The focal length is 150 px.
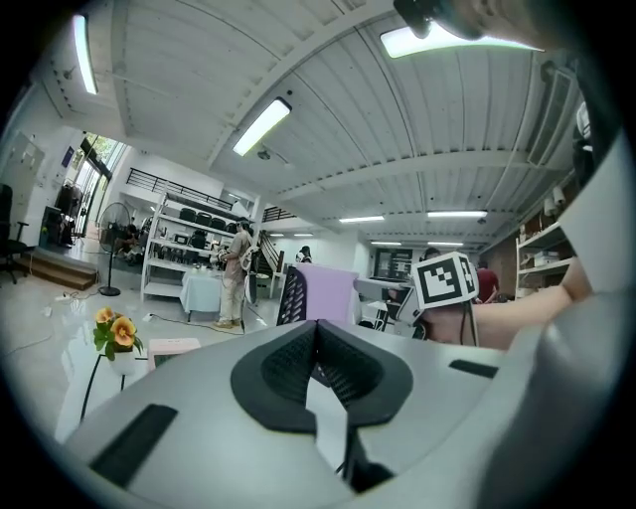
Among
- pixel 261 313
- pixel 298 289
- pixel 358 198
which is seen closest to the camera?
pixel 298 289

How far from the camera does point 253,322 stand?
2.28 m

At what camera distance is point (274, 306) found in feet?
10.93

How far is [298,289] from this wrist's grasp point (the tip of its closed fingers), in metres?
0.38

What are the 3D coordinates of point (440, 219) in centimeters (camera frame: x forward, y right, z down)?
(315.1, 322.7, -76.0)

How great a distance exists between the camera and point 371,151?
1934mm

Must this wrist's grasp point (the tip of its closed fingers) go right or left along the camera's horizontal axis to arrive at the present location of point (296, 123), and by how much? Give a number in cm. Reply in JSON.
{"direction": "left", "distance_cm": 25.3}

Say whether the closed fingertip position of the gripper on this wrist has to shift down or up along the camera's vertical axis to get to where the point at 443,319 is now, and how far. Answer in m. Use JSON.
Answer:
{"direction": "down", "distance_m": 0.046}

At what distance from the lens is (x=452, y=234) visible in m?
3.87

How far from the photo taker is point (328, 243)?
5.24 metres

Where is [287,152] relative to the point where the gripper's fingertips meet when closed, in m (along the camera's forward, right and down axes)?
(2.149, -0.470, -1.680)

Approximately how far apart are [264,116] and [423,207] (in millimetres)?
3536

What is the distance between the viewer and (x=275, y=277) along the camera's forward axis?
4.15m

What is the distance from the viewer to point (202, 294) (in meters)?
1.73

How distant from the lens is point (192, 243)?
7.386ft

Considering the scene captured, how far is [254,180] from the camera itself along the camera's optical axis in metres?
3.32

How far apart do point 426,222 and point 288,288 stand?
14.879 feet

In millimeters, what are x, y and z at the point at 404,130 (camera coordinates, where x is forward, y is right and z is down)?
(1410, 1119, -1473)

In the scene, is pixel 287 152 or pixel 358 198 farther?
pixel 358 198

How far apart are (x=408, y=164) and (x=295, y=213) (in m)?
3.24

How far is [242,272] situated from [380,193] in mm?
3045

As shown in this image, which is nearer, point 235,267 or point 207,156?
point 235,267

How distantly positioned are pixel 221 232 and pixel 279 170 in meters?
1.69

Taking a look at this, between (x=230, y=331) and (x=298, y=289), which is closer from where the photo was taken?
(x=298, y=289)

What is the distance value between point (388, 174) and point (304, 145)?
1.38 metres

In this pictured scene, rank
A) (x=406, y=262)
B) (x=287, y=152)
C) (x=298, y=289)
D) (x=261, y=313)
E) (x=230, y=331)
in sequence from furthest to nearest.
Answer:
(x=406, y=262) > (x=261, y=313) > (x=287, y=152) > (x=230, y=331) > (x=298, y=289)

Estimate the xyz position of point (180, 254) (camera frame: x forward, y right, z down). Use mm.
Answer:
(2904, -3256, 129)
